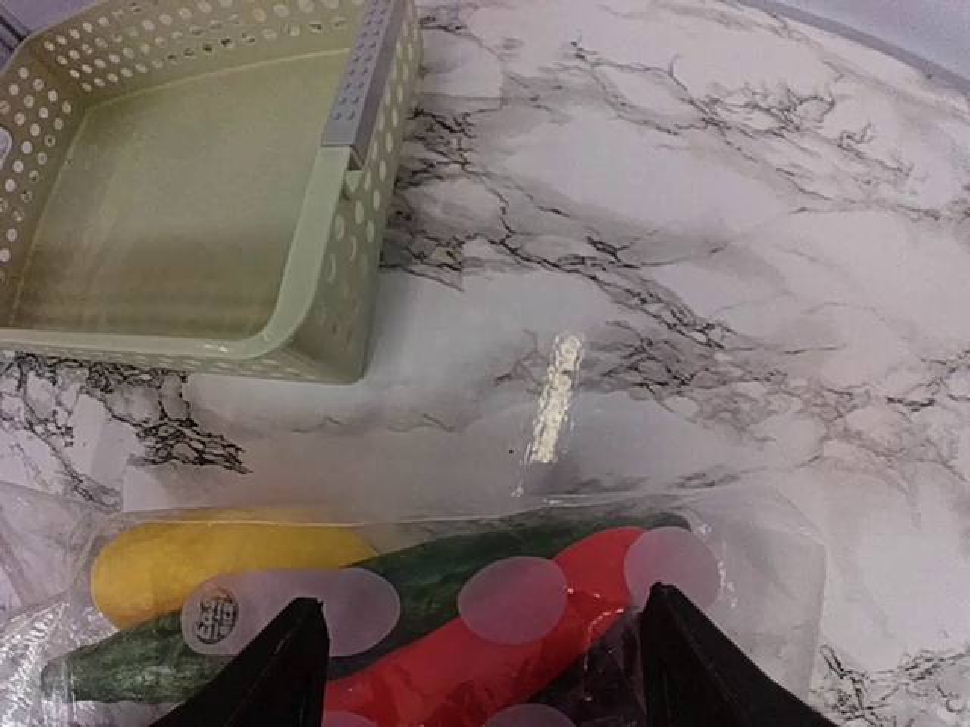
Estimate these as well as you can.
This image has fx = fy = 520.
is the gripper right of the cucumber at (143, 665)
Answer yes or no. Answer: Yes.
